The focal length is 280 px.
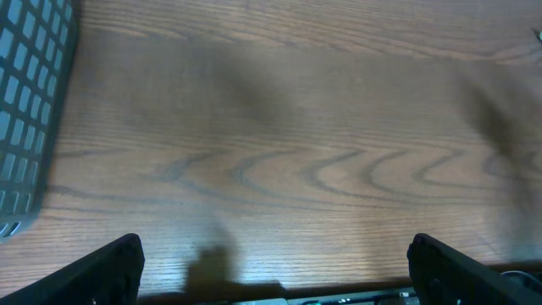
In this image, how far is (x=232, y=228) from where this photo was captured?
15.28 inches

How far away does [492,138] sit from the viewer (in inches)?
20.01

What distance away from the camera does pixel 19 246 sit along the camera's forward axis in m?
0.335

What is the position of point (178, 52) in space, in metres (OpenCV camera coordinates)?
(-0.146, -0.153, 0.423)

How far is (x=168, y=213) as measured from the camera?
0.376 metres

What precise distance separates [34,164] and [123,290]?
333 millimetres

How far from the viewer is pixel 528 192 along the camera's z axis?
19.63 inches

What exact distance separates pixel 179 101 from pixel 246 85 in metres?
0.106

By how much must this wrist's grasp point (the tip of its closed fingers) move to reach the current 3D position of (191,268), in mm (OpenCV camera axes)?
(-107, 122, 272)

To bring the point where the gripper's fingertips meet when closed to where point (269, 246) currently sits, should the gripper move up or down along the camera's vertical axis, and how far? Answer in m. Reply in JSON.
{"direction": "down", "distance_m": 0.101}

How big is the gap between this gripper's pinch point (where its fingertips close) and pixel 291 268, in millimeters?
327

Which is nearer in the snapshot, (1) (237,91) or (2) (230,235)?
(2) (230,235)

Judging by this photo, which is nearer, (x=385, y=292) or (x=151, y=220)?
(x=151, y=220)

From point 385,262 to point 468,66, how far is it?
0.411 m

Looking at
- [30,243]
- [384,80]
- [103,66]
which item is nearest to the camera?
[30,243]

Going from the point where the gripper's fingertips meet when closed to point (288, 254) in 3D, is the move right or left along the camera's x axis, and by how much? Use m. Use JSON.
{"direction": "right", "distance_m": 0.024}

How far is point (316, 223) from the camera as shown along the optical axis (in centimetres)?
41.2

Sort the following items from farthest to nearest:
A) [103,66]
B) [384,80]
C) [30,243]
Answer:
[384,80] → [103,66] → [30,243]

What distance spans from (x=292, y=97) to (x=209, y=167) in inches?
6.81

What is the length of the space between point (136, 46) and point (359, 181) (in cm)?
40.3

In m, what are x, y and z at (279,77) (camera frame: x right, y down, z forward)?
(0.010, -0.122, 0.448)

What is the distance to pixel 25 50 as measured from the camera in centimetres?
28.3

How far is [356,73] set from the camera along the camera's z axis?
47.9 cm

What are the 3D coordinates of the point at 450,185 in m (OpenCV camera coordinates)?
(0.306, 0.058, 0.470)

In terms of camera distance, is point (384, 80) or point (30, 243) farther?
point (384, 80)

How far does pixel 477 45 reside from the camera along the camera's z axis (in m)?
0.547

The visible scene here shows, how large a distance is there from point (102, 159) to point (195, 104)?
0.148 m
